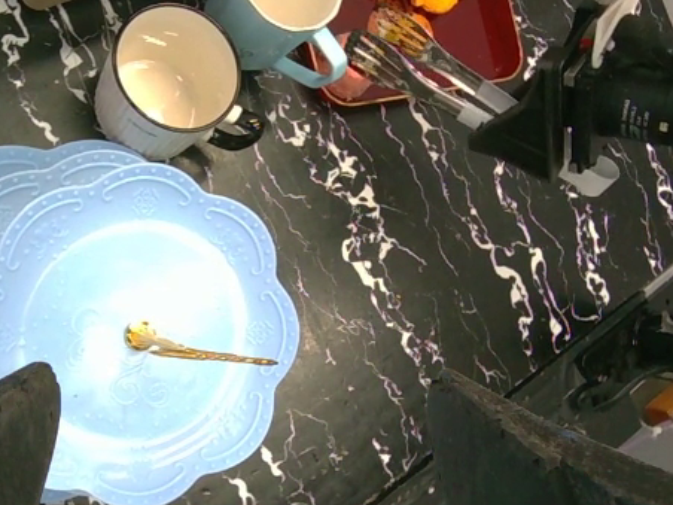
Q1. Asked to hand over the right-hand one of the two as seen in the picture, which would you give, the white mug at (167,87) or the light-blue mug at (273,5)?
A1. The light-blue mug

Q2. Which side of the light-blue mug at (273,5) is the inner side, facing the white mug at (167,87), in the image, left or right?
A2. Left

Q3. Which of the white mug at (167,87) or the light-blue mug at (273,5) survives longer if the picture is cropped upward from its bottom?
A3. The light-blue mug

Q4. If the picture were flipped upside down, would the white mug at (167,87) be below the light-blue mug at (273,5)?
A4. No

